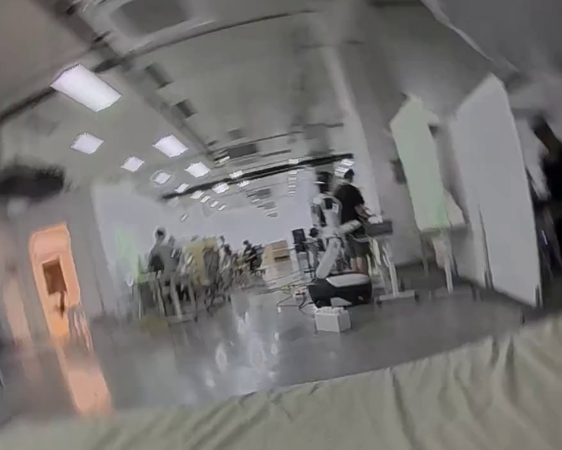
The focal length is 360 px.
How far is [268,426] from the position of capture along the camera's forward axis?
674 mm

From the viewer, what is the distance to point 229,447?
0.60 meters

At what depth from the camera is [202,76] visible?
7297 millimetres

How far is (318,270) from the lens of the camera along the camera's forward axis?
13.450 feet

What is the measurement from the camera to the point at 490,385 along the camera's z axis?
0.65 meters

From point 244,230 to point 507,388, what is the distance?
21.775ft

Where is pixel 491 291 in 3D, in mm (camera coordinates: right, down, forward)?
(2148, 580, 3258)

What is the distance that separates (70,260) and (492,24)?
7447 millimetres

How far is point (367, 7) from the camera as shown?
621.9 centimetres

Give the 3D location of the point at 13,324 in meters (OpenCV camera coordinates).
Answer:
(-5.407, 1.728, 5.784)

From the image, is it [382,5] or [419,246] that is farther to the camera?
[382,5]

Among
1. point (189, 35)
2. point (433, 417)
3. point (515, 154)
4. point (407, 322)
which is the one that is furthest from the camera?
point (189, 35)

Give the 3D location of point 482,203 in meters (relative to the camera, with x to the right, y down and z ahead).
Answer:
(1.887, -0.276, 3.128)

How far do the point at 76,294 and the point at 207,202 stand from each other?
126.46 inches

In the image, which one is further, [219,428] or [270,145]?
[270,145]

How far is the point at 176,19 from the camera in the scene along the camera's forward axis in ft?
10.52

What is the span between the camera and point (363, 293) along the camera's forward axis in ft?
12.79

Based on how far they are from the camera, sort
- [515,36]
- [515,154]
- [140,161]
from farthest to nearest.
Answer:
[140,161]
[515,154]
[515,36]

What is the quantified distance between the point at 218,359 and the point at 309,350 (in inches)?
33.06

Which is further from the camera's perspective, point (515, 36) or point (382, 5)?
point (382, 5)

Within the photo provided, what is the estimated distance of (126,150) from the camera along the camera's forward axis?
697.2 cm

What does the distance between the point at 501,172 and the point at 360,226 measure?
179.8 cm

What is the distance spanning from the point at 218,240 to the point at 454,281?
14.821ft
